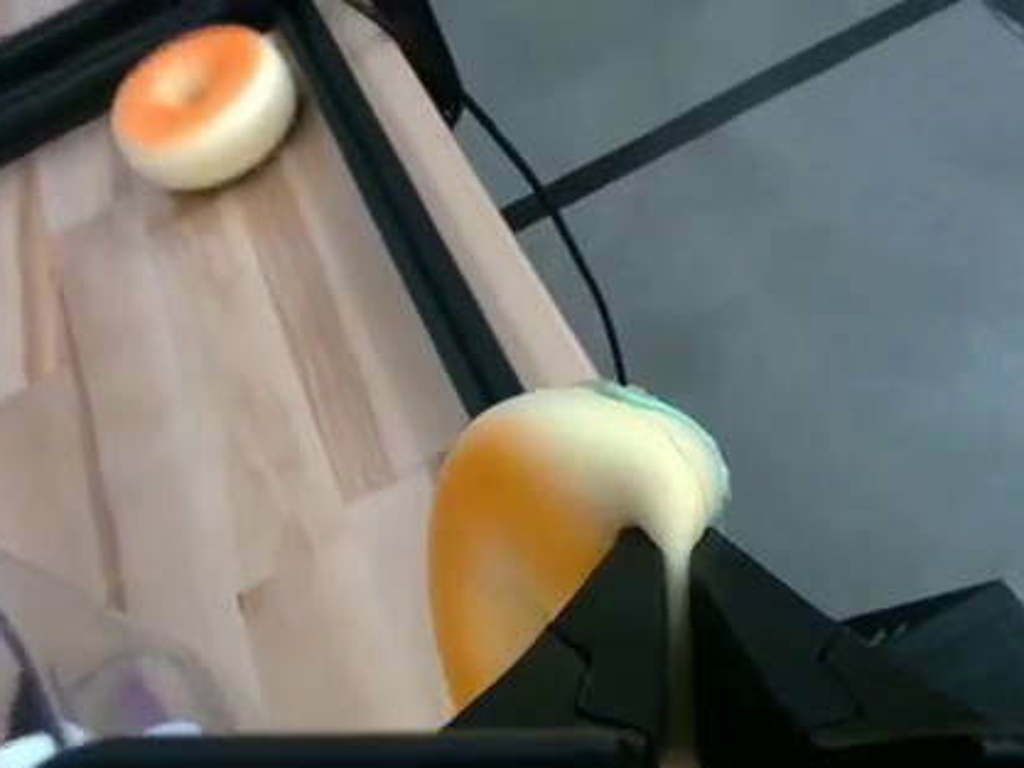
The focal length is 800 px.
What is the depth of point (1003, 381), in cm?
109.5
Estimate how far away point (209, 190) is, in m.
0.355
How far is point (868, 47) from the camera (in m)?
1.423
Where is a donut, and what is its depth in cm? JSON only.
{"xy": [207, 96], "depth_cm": 33.9}
